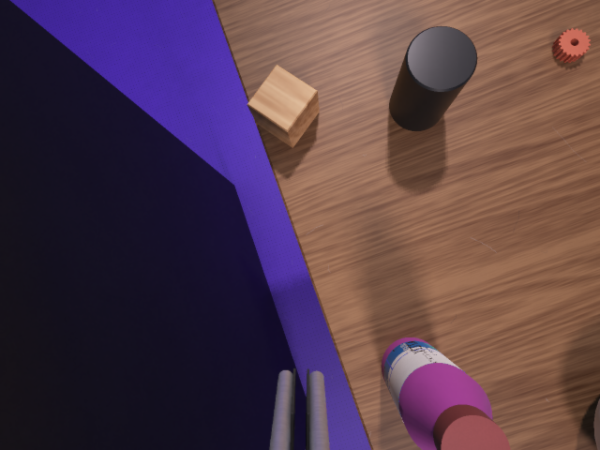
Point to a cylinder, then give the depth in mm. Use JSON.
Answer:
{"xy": [431, 77], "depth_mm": 241}

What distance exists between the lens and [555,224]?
0.963 ft

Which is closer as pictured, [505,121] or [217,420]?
[505,121]

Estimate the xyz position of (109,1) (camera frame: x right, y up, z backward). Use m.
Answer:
(-0.583, 0.684, -1.102)

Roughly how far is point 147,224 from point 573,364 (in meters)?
0.417

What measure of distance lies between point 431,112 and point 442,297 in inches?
5.79

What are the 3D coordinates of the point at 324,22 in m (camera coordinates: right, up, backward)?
(0.023, 0.187, -0.331)

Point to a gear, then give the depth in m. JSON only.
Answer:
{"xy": [571, 45], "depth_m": 0.299}

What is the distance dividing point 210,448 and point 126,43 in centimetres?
113.7

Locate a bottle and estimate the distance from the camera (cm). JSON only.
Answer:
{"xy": [439, 399], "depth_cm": 18.5}

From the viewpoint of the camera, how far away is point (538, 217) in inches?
11.63

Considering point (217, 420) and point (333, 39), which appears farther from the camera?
point (217, 420)

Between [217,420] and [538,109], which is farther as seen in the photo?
[217,420]

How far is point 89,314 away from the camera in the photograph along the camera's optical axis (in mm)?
262

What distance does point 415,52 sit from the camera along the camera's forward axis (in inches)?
9.59

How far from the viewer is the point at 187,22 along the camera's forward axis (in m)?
1.070

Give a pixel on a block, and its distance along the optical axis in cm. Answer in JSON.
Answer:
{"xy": [284, 106], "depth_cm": 28.3}

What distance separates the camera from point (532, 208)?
297mm

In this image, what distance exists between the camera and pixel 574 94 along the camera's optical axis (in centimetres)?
30.4

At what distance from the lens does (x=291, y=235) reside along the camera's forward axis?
38.26 inches

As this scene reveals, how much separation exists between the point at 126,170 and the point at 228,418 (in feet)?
1.020
